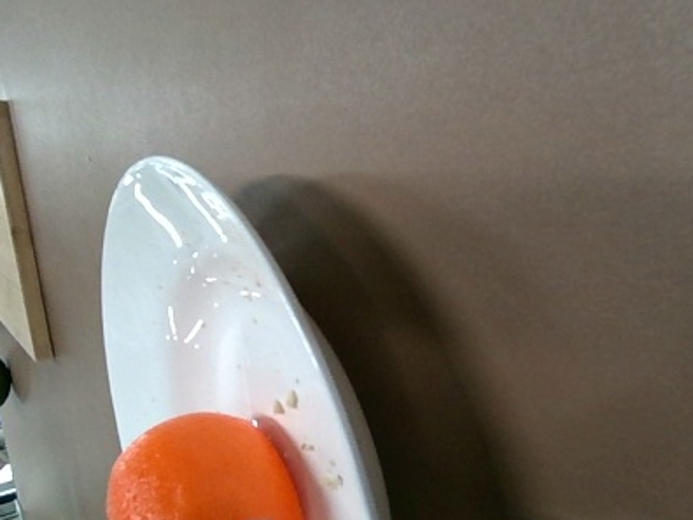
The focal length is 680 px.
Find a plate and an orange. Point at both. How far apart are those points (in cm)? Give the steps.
Plate: at (207, 330), depth ~ 26.7 cm
Orange: at (203, 475), depth ~ 21.1 cm
Difference in the image plane ~ 4.7 cm
Depth difference = 26.7 - 21.1 = 5.6 cm
Distance = sqrt(difference in the image plane**2 + depth difference**2) = sqrt(4.7**2 + 5.6**2) = 7.3 cm
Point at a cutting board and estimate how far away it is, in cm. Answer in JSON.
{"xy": [13, 282], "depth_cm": 64.8}
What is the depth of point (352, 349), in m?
0.206
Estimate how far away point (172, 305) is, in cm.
27.0
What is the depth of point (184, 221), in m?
0.230
